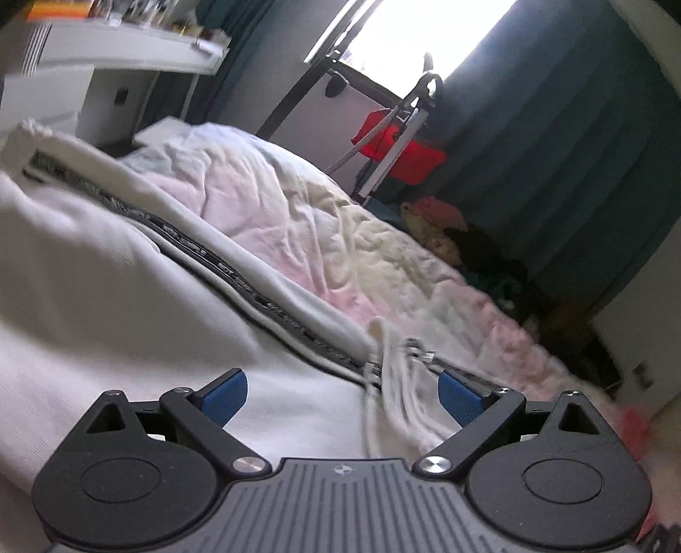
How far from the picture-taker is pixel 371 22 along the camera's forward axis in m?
1.245

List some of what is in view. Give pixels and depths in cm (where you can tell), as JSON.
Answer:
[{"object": "white zip-up garment", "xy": [107, 298], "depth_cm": 15.9}, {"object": "white desk", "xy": [128, 47]}, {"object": "black lettered tape", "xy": [238, 277], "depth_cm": 24.7}, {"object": "red bag", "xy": [409, 152]}]

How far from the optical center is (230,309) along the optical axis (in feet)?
0.753

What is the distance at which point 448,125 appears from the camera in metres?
1.287

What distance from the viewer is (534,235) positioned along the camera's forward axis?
1419mm

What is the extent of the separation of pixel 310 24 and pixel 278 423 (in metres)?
1.831

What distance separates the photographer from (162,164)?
0.345 metres

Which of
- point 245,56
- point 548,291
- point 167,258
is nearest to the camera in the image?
point 167,258

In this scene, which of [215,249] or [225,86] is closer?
[215,249]

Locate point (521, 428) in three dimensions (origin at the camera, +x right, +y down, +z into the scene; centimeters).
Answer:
(5.5, 4.2, 8.3)

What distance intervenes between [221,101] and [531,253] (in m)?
1.868

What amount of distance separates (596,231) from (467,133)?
0.870 meters

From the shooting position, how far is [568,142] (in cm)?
113.8

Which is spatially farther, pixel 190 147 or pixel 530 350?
pixel 530 350

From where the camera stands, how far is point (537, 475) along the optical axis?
0.049 metres

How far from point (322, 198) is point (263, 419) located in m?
0.393

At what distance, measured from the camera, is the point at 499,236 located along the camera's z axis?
4.868 feet

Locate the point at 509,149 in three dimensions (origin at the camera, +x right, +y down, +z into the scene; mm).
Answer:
(782, -696, 1263)
